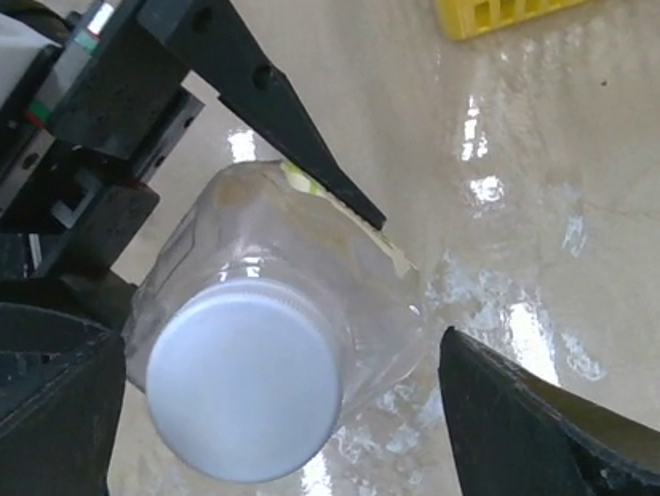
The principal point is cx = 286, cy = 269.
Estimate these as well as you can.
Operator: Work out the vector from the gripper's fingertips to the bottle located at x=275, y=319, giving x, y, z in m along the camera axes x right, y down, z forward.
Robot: (-0.001, -0.008, -0.027)
